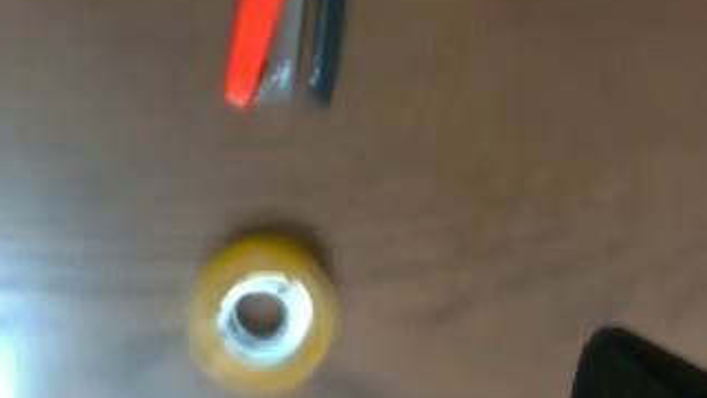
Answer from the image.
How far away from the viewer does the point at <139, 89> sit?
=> ~26.3 centimetres
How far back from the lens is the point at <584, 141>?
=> ~31.7 centimetres
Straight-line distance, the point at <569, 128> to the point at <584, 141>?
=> ~0.9 centimetres
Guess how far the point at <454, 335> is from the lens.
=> ~32.1 centimetres
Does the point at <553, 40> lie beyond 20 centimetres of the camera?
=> yes
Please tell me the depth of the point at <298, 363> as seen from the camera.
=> ~28.8 centimetres
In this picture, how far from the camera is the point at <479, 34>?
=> ~29.5 centimetres
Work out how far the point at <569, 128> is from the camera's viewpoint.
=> ~31.4 centimetres
